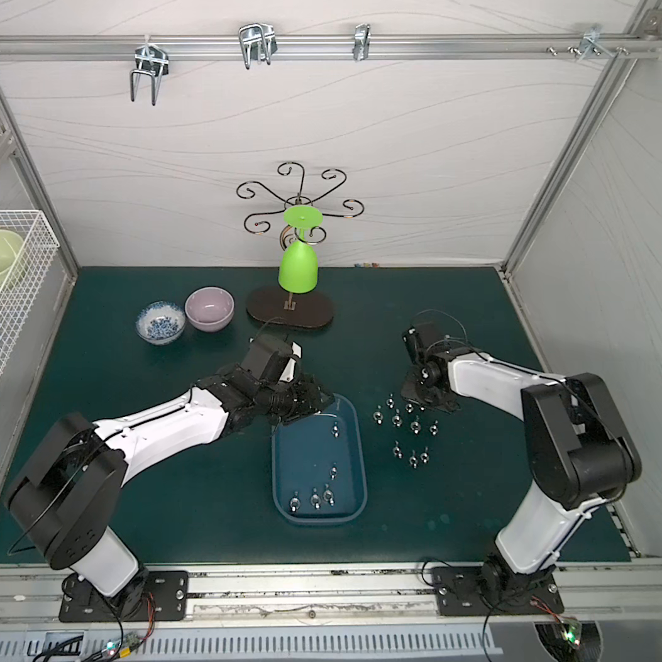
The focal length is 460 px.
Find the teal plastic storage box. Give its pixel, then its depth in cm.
(320, 459), 89.6 cm
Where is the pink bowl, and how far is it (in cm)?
(210, 309), 110.3 cm
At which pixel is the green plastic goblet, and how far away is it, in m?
(298, 260), 0.927 m
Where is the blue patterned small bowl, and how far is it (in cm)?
(158, 324), 110.4 cm
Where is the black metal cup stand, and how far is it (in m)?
(297, 302), 1.137 m
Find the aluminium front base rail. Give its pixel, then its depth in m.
(408, 591), 0.771 m
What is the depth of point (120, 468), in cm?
45.3
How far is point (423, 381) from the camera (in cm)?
77.8
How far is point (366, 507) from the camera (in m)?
0.787
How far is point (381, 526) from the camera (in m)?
0.826
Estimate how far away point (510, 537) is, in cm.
64.1
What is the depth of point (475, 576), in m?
0.766
